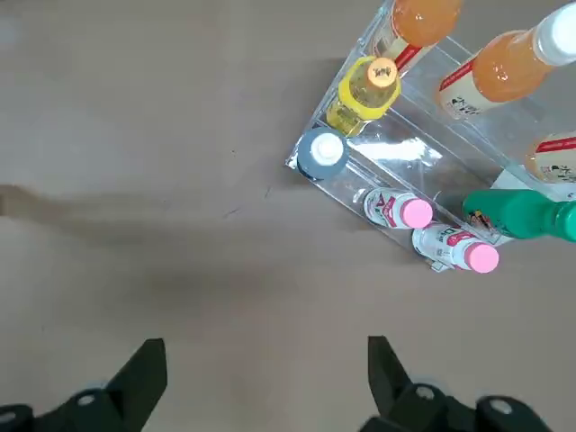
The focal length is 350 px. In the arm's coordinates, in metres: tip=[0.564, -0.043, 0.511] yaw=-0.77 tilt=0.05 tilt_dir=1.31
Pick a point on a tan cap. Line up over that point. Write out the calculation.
Tan cap: at (382, 71)
Going straight down, the gripper lands at: (291, 226)
Error right in the picture: about 0.093 m
Error up in the picture: about 0.180 m
Picture right, in the arm's axes = (cos(yaw), sin(yaw)) = (cos(-0.77), sin(-0.77)) = (0.718, -0.696)
Picture up, in the arm's axes = (-sin(yaw), cos(yaw)) = (0.696, 0.718)
Move = error right * picture right + error up * picture up = 0.093 * (0.718, -0.696) + 0.180 * (0.696, 0.718) = (0.192, 0.065) m
New position = tip + move = (0.564, -0.043) + (0.192, 0.065) = (0.756, 0.022) m
Distance to move = sqrt(0.192^2 + 0.065^2) = 0.203 m
Lined up before the move (within 0.02 m)? 0.203 >= 0.02, so no
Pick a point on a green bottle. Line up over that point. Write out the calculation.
Green bottle: at (520, 213)
Going straight down, the gripper lands at: (291, 226)
Error right in the picture: about 0.286 m
Error up in the picture: about 0.037 m
Picture right, in the arm's axes = (cos(yaw), sin(yaw)) = (cos(-0.77), sin(-0.77)) = (0.718, -0.696)
Picture up, in the arm's axes = (-sin(yaw), cos(yaw)) = (0.696, 0.718)
Move = error right * picture right + error up * picture up = 0.286 * (0.718, -0.696) + 0.037 * (0.696, 0.718) = (0.231, -0.172) m
New position = tip + move = (0.564, -0.043) + (0.231, -0.172) = (0.795, -0.215) m
Distance to move = sqrt(0.231^2 + (-0.172)^2) = 0.288 m
Lined up before the move (within 0.02 m)? 0.288 >= 0.02, so no
